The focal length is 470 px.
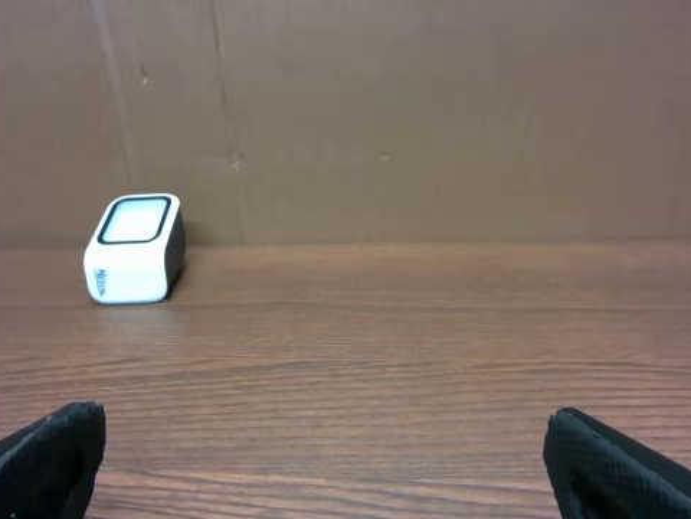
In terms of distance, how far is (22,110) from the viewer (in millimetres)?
592

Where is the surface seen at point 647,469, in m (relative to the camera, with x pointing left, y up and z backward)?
(-0.043, -0.030, -0.069)

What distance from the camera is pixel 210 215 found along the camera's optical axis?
638 mm

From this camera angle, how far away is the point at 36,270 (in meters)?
0.595

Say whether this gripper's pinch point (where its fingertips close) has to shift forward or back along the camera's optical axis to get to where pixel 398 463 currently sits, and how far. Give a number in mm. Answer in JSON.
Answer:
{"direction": "forward", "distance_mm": 215}

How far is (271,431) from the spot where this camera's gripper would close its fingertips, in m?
0.262

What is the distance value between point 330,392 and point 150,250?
10.22 inches

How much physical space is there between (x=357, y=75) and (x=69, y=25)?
1.161 ft

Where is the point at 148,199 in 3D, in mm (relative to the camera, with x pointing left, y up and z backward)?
(238, 72, -554)

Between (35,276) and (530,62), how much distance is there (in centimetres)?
65.6

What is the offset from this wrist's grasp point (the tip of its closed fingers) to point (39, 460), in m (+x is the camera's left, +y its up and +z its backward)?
(0.046, 0.002, 0.021)

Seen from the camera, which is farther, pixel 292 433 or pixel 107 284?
pixel 107 284

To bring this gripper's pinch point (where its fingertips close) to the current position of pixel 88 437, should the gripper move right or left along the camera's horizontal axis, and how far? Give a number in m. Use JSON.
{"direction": "left", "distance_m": 0.046}

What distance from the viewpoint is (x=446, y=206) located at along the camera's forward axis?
2.011 ft

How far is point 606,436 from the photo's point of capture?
79mm

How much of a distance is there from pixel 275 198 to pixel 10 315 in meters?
0.335

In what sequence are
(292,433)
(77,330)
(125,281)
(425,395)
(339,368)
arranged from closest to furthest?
(292,433)
(425,395)
(339,368)
(77,330)
(125,281)

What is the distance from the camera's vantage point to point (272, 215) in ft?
2.074

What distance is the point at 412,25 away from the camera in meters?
0.525

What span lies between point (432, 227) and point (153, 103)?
39.3cm

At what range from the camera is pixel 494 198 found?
1.984 feet

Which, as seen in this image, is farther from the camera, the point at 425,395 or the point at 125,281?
the point at 125,281

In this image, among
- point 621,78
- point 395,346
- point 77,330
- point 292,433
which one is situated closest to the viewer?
point 292,433

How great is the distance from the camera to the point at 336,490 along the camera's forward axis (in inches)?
11.49

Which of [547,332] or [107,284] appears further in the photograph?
[107,284]

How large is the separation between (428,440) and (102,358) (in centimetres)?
29.8

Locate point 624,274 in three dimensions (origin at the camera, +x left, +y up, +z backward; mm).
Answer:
(-311, -17, -534)
